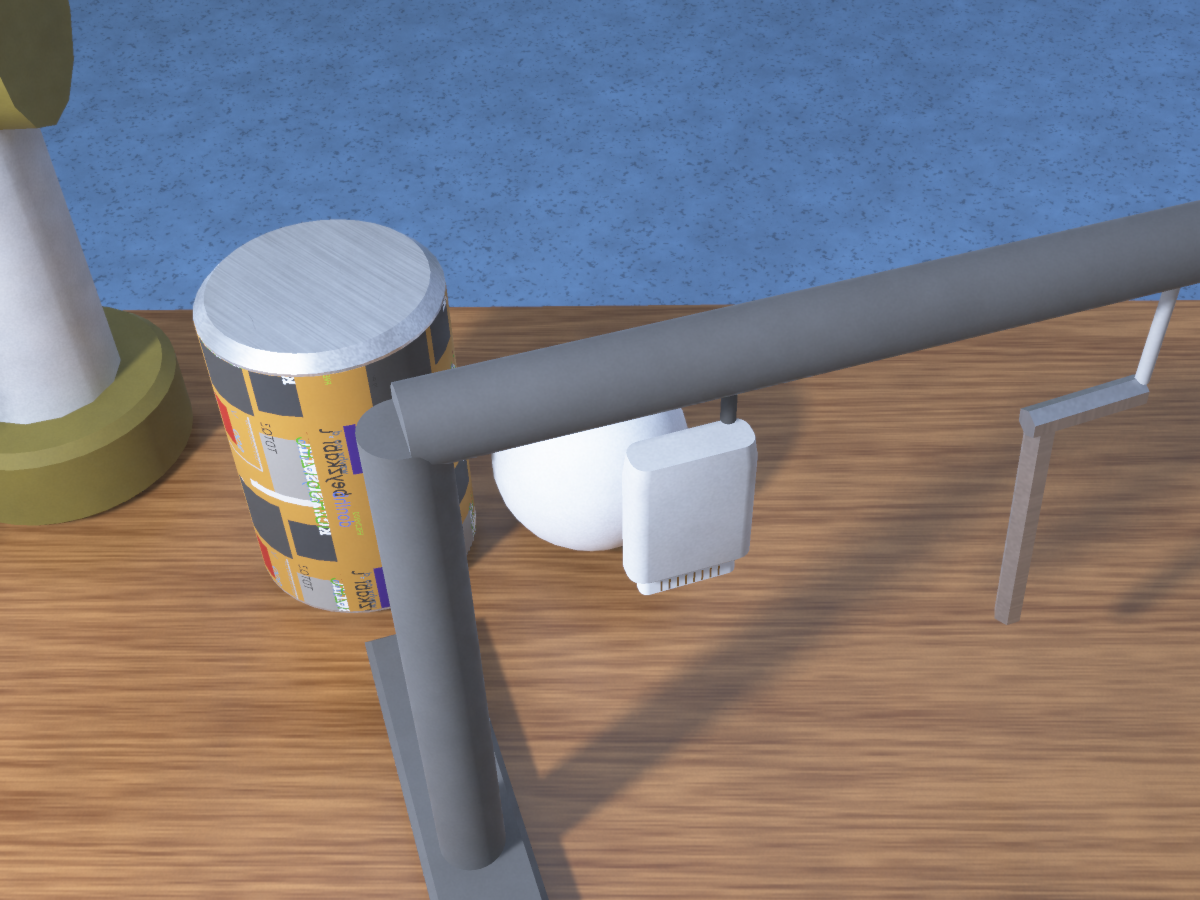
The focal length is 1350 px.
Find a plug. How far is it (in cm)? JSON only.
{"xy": [688, 504], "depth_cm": 29.4}
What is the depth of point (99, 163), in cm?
195.6
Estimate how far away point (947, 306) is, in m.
0.282
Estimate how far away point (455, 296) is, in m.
1.700
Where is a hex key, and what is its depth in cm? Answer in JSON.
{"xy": [1035, 471], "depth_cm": 33.7}
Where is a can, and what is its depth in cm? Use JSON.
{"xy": [308, 386], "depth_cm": 37.6}
